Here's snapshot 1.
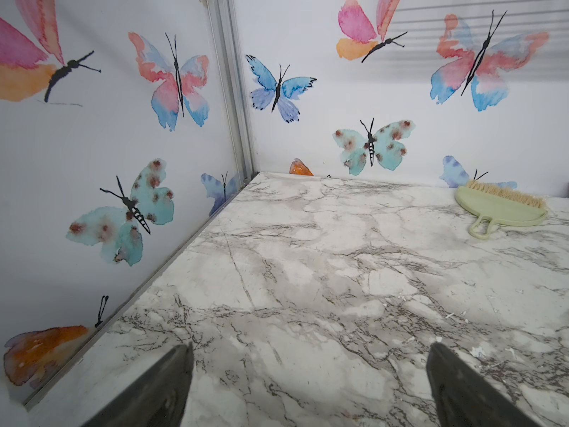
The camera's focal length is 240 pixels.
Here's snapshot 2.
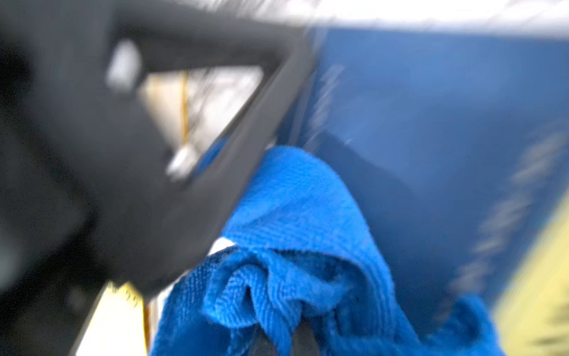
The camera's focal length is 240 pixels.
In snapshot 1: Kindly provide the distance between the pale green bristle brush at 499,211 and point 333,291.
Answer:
Point 333,291 lies at a distance from the pale green bristle brush at 499,211 of about 29.7 cm.
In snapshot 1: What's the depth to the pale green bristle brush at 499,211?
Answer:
The camera is separated from the pale green bristle brush at 499,211 by 33.9 cm.
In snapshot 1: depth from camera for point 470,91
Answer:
Point 470,91 appears at a camera distance of 37.6 cm.
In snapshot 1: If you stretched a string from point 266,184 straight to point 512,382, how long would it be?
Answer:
Measured in 3D, the distance from point 266,184 to point 512,382 is 41.3 cm.
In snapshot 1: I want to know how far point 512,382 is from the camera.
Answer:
From where the picture was taken, point 512,382 is about 17.2 cm away.
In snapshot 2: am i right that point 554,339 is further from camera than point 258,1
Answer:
No.
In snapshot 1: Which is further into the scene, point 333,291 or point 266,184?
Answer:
Of the pair point 333,291 and point 266,184, the one farther out is point 266,184.
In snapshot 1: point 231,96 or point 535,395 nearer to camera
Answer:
Between point 535,395 and point 231,96, the nearer to the camera turns out to be point 535,395.
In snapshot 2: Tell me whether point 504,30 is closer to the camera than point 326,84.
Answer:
Yes.
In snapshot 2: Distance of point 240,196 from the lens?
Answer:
Looking through the camera, point 240,196 is about 6.4 cm away.
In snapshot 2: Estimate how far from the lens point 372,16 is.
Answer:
In camera coordinates, point 372,16 has a depth of 8.4 cm.
